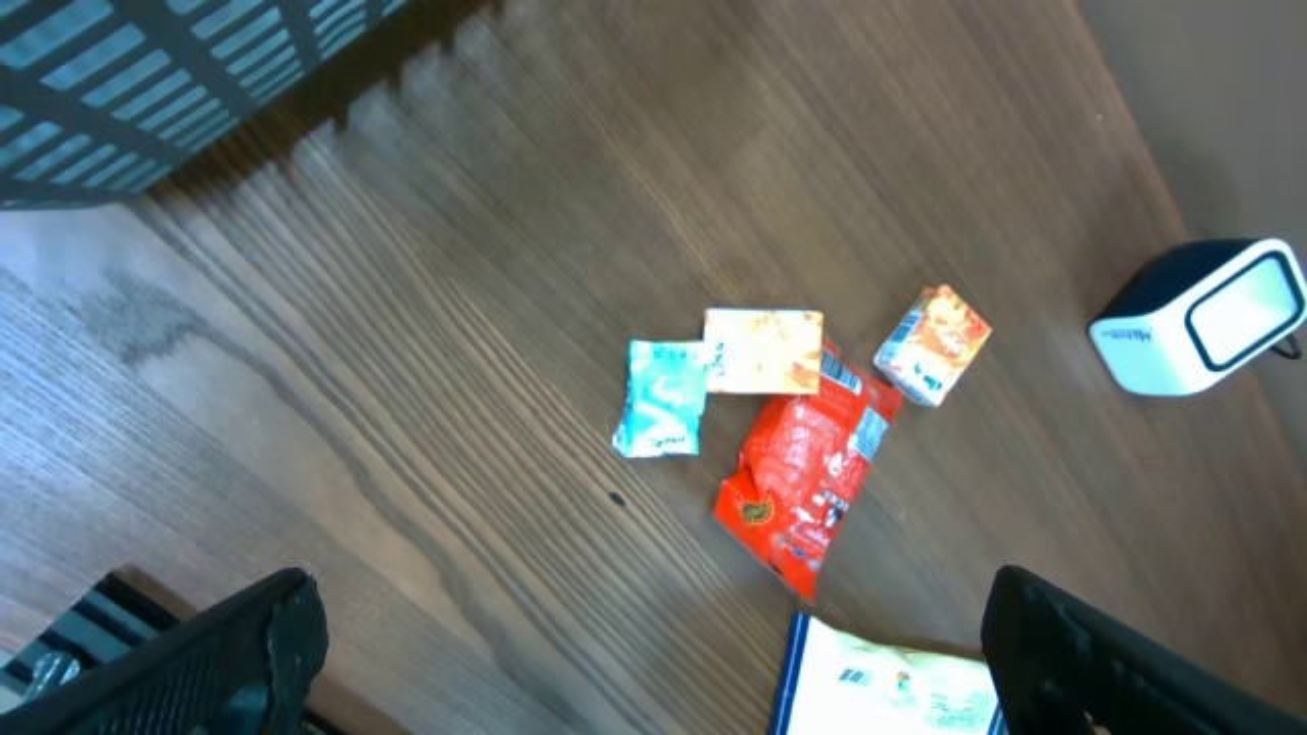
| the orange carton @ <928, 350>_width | 6 cm |
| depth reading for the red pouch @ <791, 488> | 43 cm |
